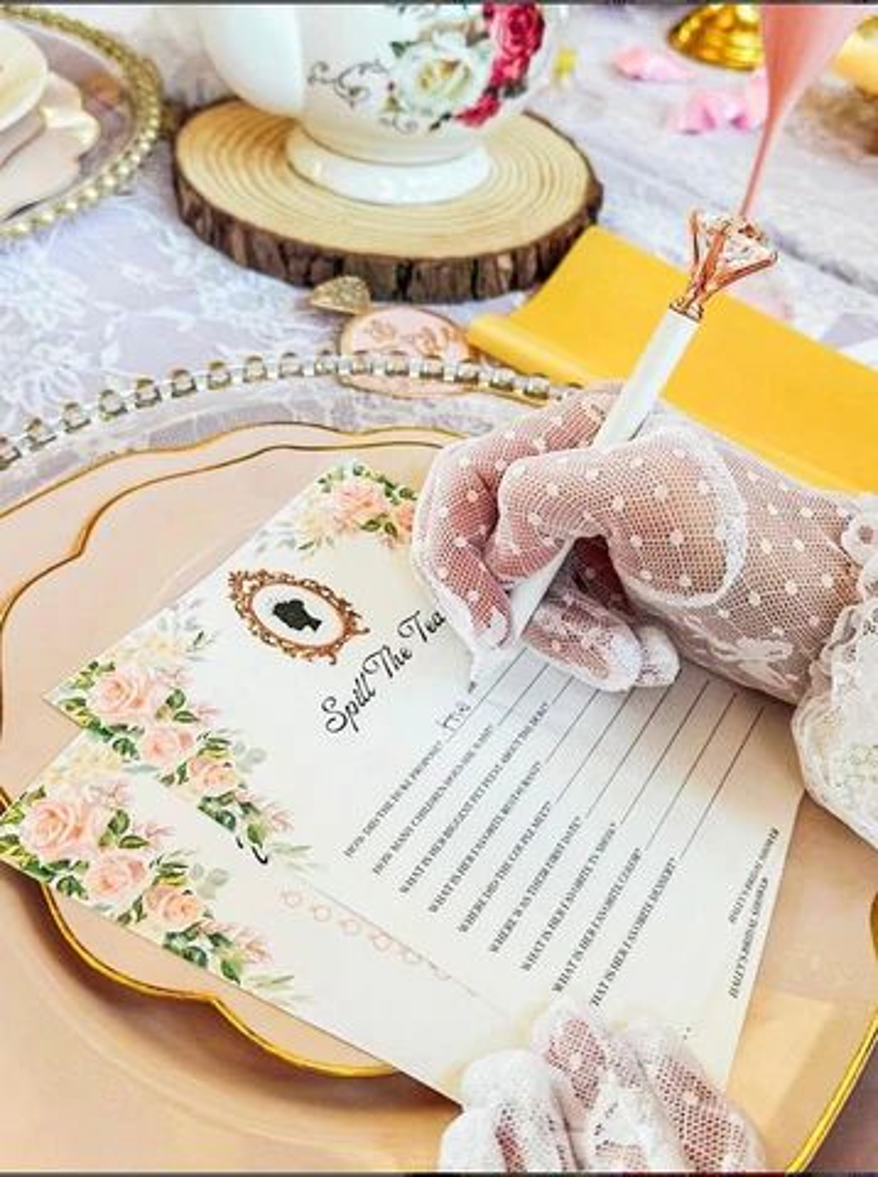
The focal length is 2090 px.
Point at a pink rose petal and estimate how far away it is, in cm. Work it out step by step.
Position in the image: (722, 109)
Edge pixels: (670, 121), (766, 96)
Size in the image = sqrt((766 - 670)^2 + (121 - 96)^2) = 99 px
True size ≈ 4.7 cm
Distance from the camera = focal length * true size / size in the image = 2090 * 4.7 / 99 = 99.2 cm
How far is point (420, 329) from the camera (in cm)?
81.7
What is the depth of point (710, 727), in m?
0.628
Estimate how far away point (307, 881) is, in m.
0.563
